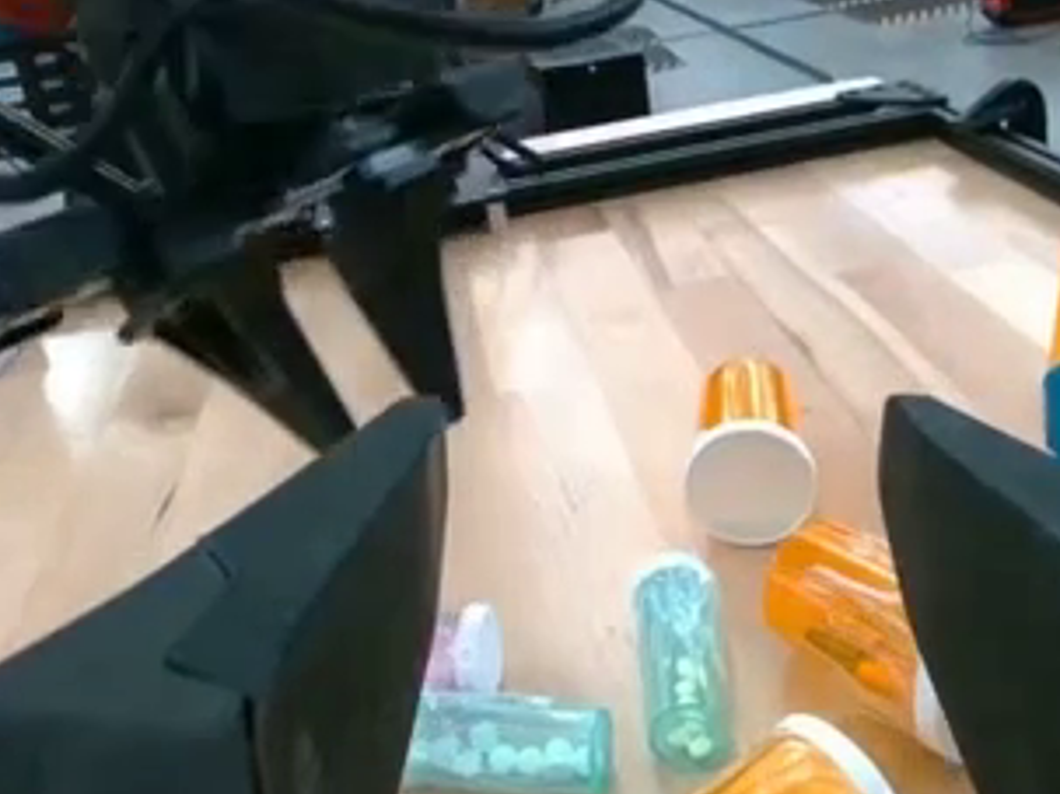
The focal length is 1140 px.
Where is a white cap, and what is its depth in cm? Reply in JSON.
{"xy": [746, 480], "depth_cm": 39.2}
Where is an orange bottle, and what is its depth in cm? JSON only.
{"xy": [834, 585], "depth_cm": 32.2}
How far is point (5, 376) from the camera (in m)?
0.635
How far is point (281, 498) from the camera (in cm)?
7.9
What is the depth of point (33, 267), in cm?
26.4
